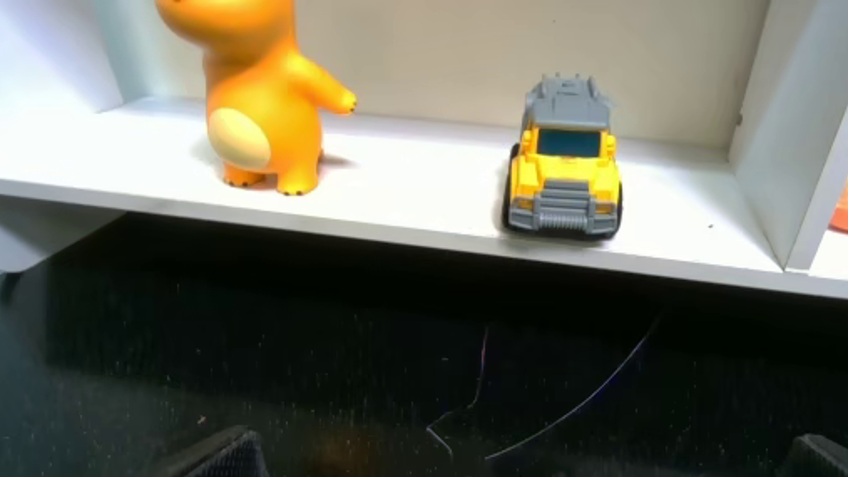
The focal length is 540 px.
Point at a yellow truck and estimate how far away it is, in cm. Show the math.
Pixel: (562, 198)
Edge pixels: (513, 151), (614, 160)
Size in pixels = √((614 - 513)² + (160 - 151)²) = 101 px
Actual size ≈ 5.3 cm
Depth = focal length × actual size / size in pixels = 540 × 5.3 / 101 = 28.3 cm
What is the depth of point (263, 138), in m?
0.306
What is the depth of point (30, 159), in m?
0.367
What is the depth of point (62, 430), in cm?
29.7
